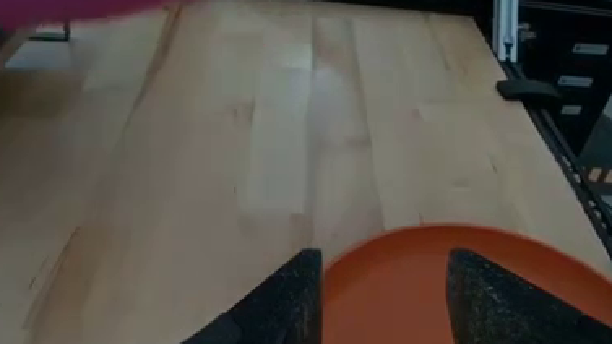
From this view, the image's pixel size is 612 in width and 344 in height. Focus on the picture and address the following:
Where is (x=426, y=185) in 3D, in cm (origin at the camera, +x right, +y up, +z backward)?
(8.8, -1.0, -37.8)

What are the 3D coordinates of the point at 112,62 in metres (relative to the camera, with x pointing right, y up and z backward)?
(-0.168, 0.096, -0.475)

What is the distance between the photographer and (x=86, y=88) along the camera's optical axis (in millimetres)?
439

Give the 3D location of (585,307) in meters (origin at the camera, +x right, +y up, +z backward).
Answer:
(0.150, -0.073, -0.270)

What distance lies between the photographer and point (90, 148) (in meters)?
0.381

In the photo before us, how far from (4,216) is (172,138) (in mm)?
121

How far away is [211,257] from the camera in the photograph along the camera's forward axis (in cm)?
31.2

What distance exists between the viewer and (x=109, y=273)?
0.976 ft

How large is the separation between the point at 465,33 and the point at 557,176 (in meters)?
0.251

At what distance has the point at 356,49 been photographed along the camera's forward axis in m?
0.535

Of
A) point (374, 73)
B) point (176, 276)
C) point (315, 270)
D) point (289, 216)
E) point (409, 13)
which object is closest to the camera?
point (315, 270)

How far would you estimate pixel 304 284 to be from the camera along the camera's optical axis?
0.282ft

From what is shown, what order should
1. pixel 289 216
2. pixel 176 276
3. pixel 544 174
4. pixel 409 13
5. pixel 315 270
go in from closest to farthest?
pixel 315 270 < pixel 176 276 < pixel 289 216 < pixel 544 174 < pixel 409 13

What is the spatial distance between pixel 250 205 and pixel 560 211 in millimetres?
221

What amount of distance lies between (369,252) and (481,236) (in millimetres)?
67

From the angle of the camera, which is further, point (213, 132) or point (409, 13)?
point (409, 13)

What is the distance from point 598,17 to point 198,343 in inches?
27.48

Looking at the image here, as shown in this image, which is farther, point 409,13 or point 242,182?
point 409,13

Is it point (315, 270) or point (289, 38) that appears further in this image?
point (289, 38)

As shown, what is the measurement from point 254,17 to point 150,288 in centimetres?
36.4

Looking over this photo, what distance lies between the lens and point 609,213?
1.192 feet

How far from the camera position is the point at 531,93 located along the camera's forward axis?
47.8cm

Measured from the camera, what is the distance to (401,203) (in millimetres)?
362
